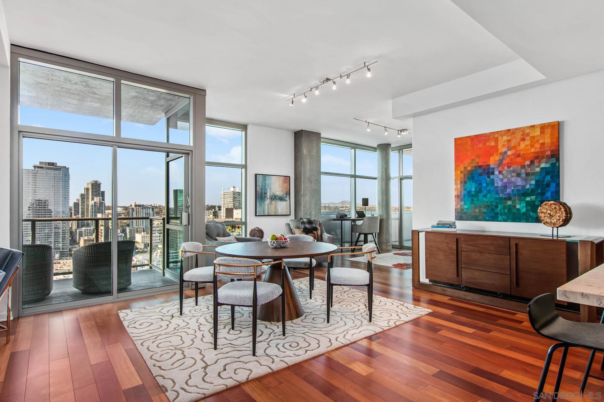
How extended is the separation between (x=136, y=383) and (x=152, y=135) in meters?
3.26

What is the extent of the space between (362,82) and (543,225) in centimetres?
291

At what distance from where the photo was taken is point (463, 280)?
425 cm

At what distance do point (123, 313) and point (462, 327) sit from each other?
11.8 feet

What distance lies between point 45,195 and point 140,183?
3.40 ft

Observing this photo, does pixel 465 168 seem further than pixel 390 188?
No

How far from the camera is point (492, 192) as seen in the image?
434 centimetres

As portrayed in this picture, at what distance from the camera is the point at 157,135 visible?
4.55 m

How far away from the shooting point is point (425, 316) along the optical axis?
3576 mm

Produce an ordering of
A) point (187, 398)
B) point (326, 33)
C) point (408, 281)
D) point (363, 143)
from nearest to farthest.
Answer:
point (187, 398), point (326, 33), point (408, 281), point (363, 143)

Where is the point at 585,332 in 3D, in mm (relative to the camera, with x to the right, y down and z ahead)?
(1346, 625, 1560)

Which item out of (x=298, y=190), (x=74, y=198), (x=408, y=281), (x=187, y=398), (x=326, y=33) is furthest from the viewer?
(x=298, y=190)

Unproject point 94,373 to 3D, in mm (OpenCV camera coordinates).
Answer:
(-1498, 1246, 2371)

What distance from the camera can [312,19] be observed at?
307 cm

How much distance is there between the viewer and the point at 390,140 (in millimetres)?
8711

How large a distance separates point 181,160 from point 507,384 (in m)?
4.49

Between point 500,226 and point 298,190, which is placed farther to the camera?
point 298,190

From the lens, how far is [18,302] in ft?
11.8

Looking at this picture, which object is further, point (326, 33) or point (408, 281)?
point (408, 281)

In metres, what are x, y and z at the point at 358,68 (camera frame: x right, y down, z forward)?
(0.71, -1.68, 4.16)

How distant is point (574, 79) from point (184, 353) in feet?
16.2

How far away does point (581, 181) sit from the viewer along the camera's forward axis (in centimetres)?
366

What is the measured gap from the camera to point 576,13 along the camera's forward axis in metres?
2.47
